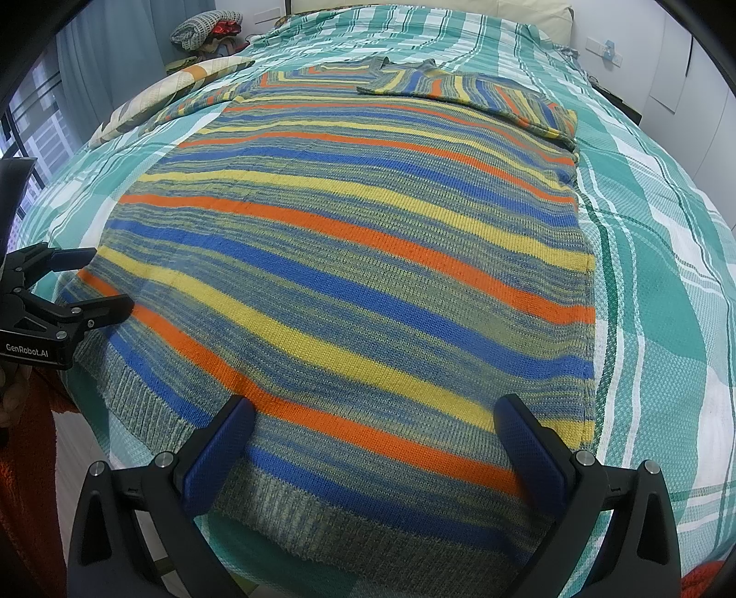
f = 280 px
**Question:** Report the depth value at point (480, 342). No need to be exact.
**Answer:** 0.10 m

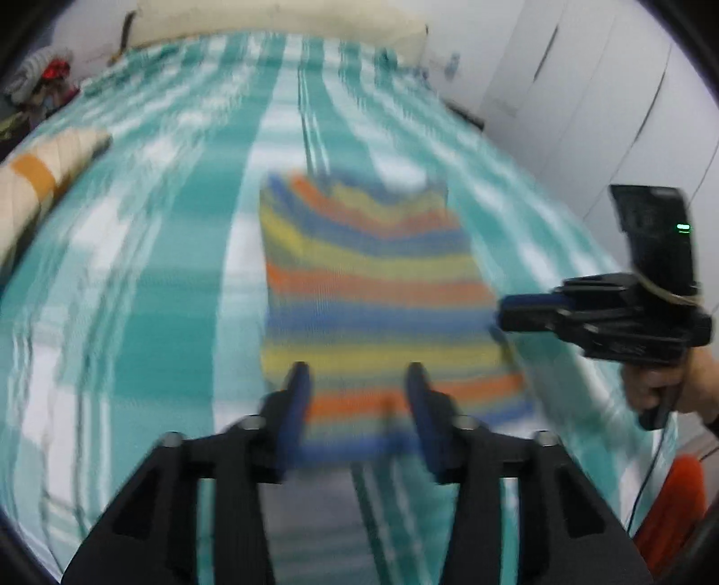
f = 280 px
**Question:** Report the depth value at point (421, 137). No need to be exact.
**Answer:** 0.57 m

